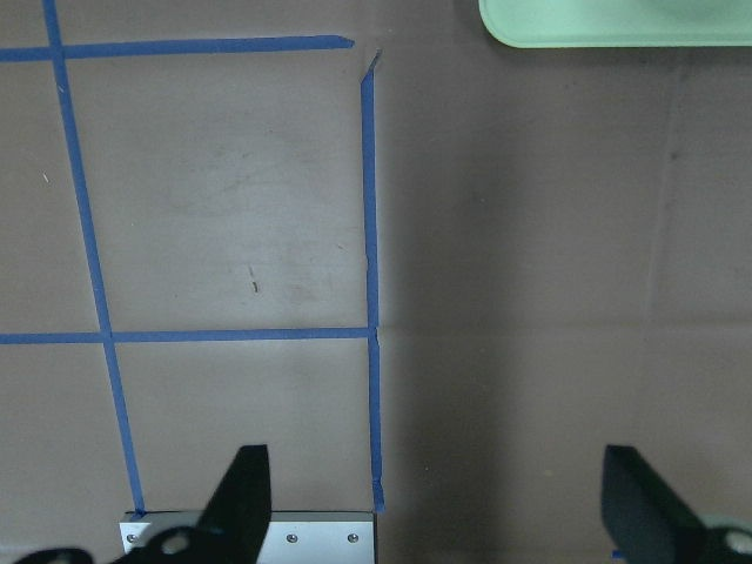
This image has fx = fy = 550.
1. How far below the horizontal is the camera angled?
72°.
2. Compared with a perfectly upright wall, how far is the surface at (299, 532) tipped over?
88°.
